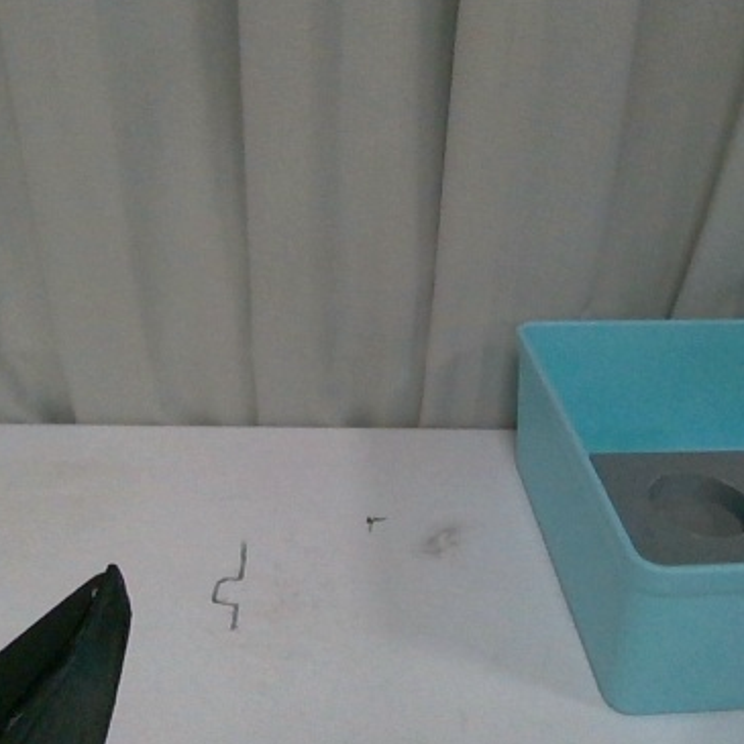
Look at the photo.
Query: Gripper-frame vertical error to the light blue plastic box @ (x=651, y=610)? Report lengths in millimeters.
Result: The TCP, moving up or down in the gripper's frame to center on the light blue plastic box @ (x=651, y=610), needs to go 179 mm down.
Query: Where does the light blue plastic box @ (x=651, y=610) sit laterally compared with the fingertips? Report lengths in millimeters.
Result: I need to move sideways to line up with the light blue plastic box @ (x=651, y=610), and the move is 113 mm to the right.
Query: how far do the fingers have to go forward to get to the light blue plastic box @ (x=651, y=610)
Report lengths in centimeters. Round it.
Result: In the pointing direction, the distance still to close between the jaws and the light blue plastic box @ (x=651, y=610) is 18 cm.
